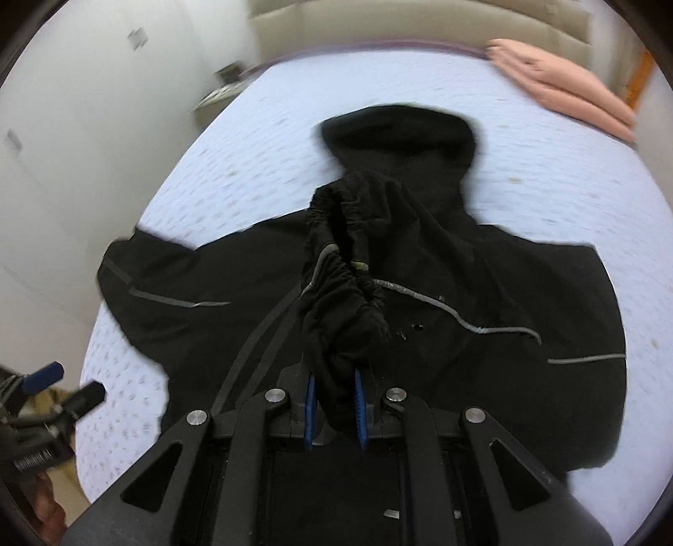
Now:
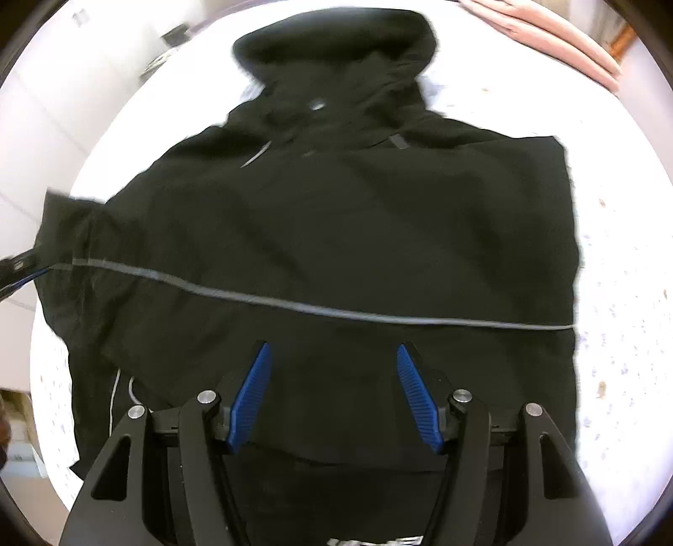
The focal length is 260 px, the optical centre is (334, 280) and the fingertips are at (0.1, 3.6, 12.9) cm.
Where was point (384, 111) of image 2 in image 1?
[442, 218]
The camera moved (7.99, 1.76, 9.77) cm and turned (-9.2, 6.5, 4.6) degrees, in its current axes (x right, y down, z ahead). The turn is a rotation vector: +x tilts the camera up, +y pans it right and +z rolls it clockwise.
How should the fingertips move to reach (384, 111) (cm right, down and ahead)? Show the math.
Same point in image 1: (442, 218)
Lens distortion: too large to triangulate
Estimated depth ≈ 21.0 cm
Right of the camera ≈ 4.9 cm
Down from the camera ≈ -16.4 cm
Offset = (right, down, depth) - fingertips = (4.9, -16.4, 21.0) - (0.1, 3.6, 12.9) = (4.8, -20.0, 8.1) cm
If I closed now, would that point be between the fingertips? no
